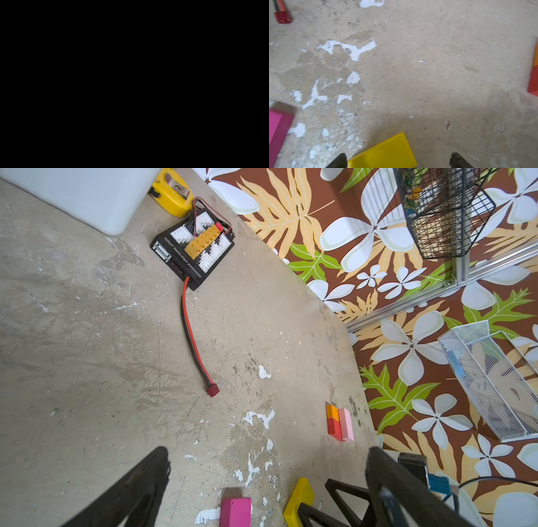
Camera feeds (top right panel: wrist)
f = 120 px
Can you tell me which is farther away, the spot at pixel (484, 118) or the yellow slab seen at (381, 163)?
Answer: spot at pixel (484, 118)
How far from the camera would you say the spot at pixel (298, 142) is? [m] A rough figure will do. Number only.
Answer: 0.11
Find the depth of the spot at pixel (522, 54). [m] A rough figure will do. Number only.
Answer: 0.15
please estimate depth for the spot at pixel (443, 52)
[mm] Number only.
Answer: 144
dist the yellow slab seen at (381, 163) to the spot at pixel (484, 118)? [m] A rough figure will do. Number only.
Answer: 0.11
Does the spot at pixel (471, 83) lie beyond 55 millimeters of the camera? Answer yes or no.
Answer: yes
